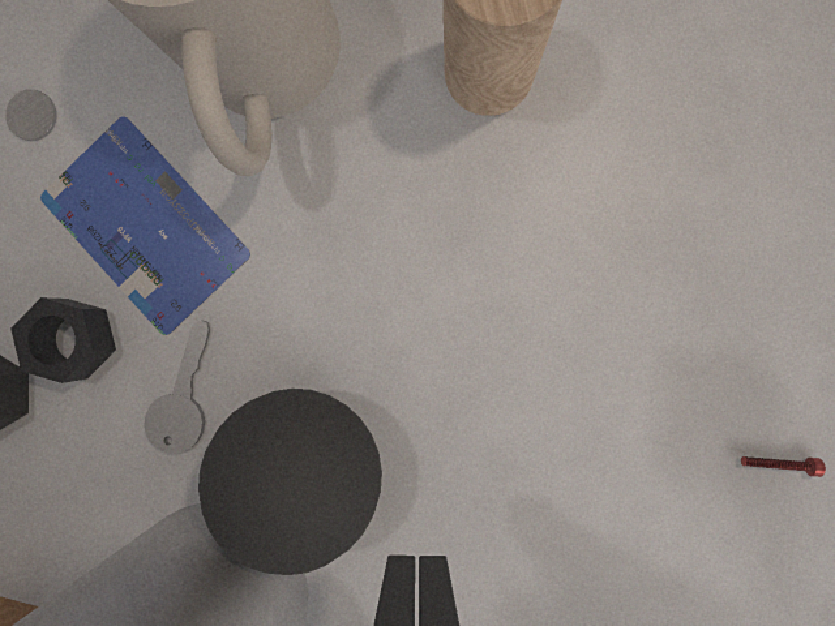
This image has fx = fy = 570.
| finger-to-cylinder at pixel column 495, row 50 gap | 158mm. |
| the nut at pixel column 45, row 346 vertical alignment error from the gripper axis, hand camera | 29mm up. |
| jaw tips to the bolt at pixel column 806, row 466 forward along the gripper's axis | 97mm. |
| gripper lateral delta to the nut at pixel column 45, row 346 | 162mm to the left. |
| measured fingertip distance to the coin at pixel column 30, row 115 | 259mm. |
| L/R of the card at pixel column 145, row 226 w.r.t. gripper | Left. |
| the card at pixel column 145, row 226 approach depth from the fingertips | 134mm. |
